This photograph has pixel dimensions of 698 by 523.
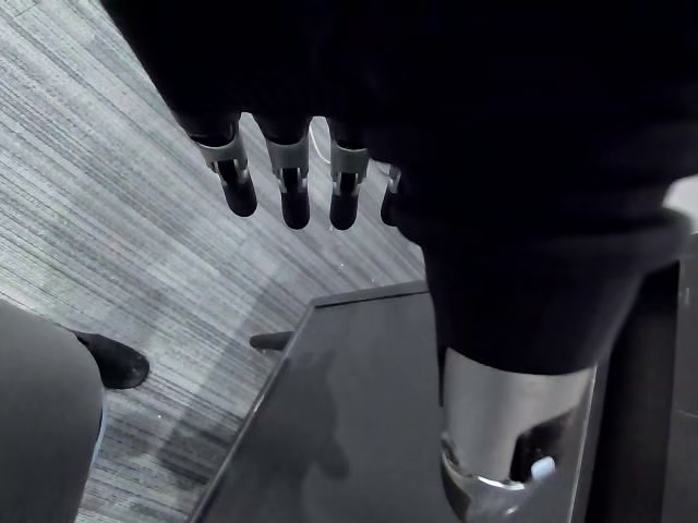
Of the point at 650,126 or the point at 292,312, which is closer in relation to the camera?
the point at 650,126

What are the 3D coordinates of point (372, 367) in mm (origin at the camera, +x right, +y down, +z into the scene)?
(14, 90, 306)

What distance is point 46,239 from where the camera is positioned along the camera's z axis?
0.485 metres

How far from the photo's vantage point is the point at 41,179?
1.600 ft

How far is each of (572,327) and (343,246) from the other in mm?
752

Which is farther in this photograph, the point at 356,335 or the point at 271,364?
the point at 271,364

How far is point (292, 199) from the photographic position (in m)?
0.166

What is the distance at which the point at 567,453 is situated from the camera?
0.157 metres

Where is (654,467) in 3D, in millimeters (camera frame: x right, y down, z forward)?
(121, 80, 131)

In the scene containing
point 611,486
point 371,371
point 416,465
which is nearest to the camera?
point 611,486

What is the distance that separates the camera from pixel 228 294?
630 millimetres

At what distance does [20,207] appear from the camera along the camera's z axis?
47.1 centimetres

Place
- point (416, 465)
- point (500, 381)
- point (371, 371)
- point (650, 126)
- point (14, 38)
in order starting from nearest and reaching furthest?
1. point (650, 126)
2. point (500, 381)
3. point (416, 465)
4. point (371, 371)
5. point (14, 38)

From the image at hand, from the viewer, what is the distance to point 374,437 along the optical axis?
0.839ft

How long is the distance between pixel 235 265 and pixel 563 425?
641 mm

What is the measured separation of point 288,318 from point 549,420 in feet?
2.177

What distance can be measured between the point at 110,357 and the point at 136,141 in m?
0.360

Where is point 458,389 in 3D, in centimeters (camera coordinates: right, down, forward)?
(2.2, 2.6, 7.1)

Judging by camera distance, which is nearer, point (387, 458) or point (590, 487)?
point (590, 487)

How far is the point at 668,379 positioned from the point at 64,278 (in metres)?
0.678

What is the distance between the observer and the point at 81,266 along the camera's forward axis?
19.93 inches

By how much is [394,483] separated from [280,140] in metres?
0.220

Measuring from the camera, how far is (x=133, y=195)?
1.816 feet
